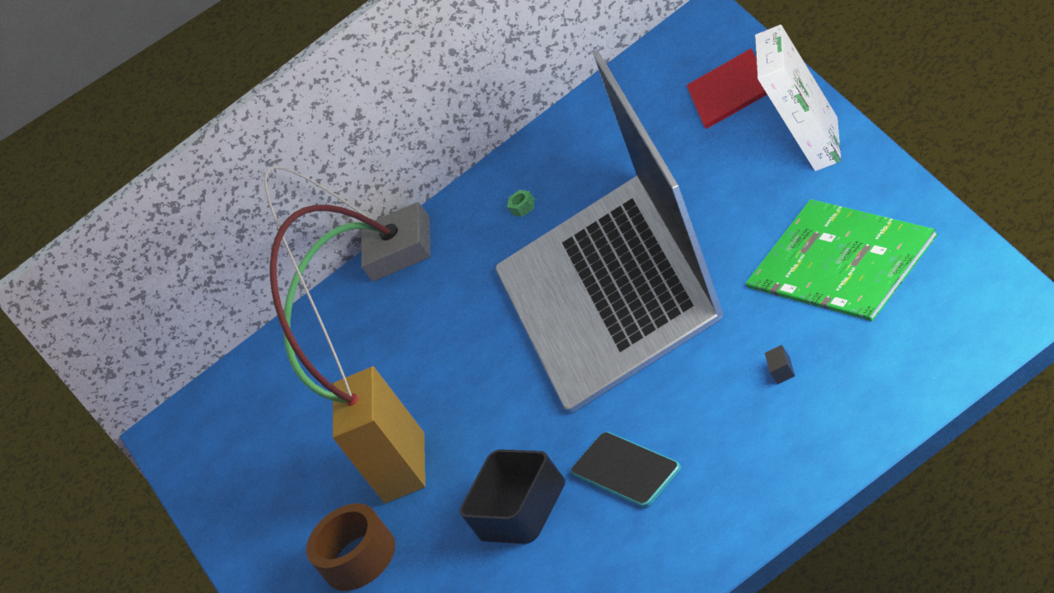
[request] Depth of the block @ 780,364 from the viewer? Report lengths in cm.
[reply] 449 cm.
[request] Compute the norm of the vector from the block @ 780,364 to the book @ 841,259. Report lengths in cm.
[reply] 18 cm.
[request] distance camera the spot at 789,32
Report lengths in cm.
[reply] 623 cm.
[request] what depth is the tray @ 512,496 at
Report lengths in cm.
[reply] 460 cm.
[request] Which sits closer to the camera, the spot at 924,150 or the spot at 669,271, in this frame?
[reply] The spot at 669,271.
